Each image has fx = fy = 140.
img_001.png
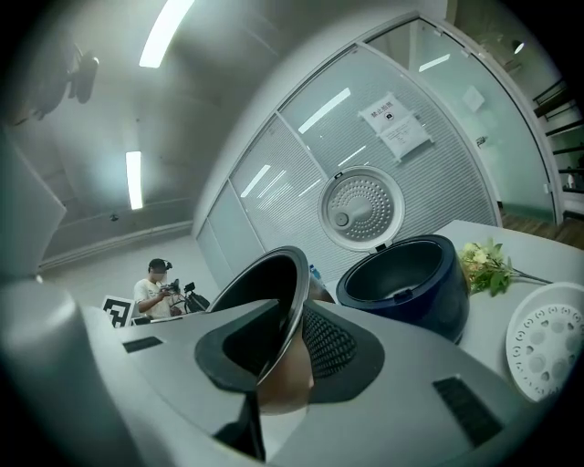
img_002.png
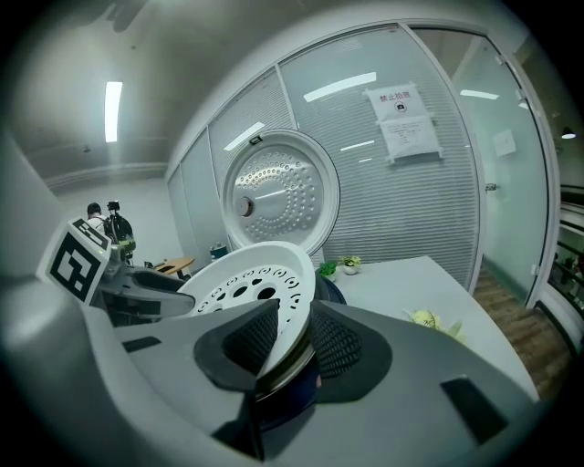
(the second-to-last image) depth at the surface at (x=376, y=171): 35.6 centimeters
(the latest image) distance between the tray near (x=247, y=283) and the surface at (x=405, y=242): 93.1 centimeters
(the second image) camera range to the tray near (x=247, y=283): 18.7 centimeters
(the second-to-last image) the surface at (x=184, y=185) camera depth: 257.2 centimeters
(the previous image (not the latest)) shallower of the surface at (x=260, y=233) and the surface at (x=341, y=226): the surface at (x=341, y=226)
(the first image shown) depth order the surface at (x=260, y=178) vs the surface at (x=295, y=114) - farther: the surface at (x=260, y=178)
